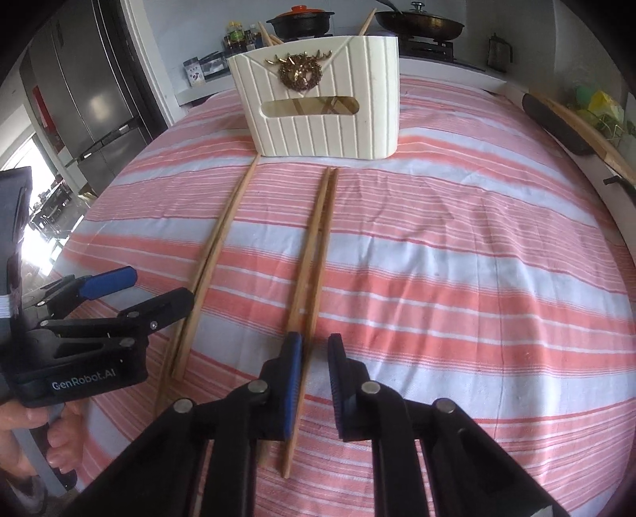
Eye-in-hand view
distance from pixel x=151, y=284 to the cream utensil holder at x=322, y=115 is roughly 20.8 cm
The range from the camera to the cream utensil holder at x=322, y=115 is 18.7 cm.
Between pixel x=276, y=271 and pixel x=118, y=374, the one more in the foreground is pixel x=118, y=374.
Straight-line distance, pixel x=176, y=309 to pixel x=276, y=271: 6.7 cm.
Pixel x=227, y=359 has a depth from the camera of 12.8 cm.
